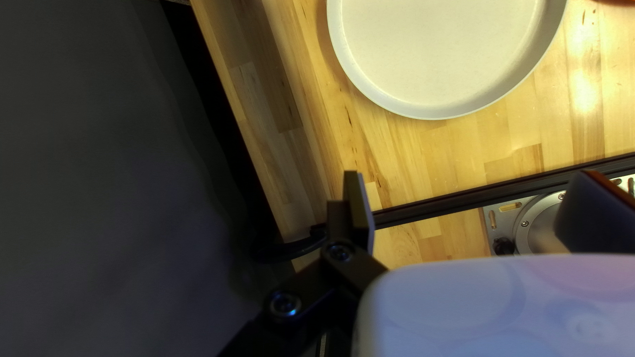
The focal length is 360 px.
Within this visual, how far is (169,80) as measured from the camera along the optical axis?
53.9 cm

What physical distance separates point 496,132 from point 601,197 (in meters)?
0.348

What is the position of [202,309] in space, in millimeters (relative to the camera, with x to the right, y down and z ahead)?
(-155, 176, 475)

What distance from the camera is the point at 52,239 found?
0.309m

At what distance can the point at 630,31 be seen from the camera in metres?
0.397

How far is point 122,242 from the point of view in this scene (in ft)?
1.249

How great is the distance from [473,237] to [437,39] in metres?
0.268

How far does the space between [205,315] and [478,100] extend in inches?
17.49

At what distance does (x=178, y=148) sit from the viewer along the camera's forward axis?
52.0 centimetres

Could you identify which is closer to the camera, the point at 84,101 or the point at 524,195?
the point at 84,101

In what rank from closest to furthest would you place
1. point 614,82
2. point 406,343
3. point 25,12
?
point 406,343, point 25,12, point 614,82

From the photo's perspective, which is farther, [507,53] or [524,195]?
[524,195]

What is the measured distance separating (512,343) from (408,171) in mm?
425

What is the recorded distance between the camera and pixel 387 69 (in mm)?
431

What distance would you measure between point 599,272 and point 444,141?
1.318ft

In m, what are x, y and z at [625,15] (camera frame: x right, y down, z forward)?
(0.333, -0.176, 0.393)

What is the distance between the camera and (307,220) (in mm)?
515

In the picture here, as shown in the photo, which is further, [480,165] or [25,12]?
[480,165]

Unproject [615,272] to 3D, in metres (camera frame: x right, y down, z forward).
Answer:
(0.062, 0.020, 0.075)

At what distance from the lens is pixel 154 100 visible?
496mm

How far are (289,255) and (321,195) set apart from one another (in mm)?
99

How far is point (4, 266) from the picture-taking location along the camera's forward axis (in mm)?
269

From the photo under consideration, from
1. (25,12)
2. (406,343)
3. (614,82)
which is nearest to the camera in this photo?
(406,343)
